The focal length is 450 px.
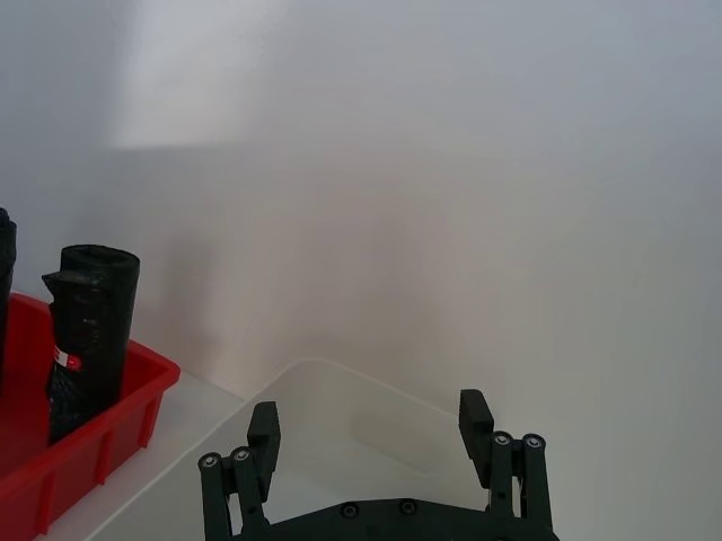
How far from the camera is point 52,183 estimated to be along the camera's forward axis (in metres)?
0.489

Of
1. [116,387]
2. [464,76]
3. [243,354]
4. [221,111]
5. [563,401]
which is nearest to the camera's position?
[116,387]

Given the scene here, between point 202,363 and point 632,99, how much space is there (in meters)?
0.461

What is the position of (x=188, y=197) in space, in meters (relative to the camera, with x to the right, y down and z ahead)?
(-0.172, -0.074, 0.447)

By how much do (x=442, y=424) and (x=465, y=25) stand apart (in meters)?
0.312

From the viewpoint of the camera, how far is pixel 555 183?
34.7 cm

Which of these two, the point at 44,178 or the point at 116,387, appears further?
the point at 44,178

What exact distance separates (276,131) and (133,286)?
7.47 inches

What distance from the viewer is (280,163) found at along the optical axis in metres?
0.412

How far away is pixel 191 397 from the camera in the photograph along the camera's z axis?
44.9 cm

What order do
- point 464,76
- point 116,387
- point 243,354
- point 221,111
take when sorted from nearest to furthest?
point 116,387 < point 464,76 < point 221,111 < point 243,354

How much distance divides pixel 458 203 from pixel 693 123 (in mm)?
171

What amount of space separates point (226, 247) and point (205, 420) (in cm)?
16.9

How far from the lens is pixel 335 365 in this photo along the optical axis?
0.363 m

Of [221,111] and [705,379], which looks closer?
[705,379]

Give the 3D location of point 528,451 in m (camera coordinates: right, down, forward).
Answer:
(0.053, 0.057, 0.139)

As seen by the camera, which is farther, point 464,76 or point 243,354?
point 243,354

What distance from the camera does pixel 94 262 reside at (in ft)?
0.963

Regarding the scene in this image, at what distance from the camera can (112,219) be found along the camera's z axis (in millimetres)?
476

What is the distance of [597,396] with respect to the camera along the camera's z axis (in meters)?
0.372

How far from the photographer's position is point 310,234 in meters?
0.418

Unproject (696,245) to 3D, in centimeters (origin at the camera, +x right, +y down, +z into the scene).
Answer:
(24.9, -1.9, 32.5)

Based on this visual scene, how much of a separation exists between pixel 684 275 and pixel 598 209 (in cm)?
8.0
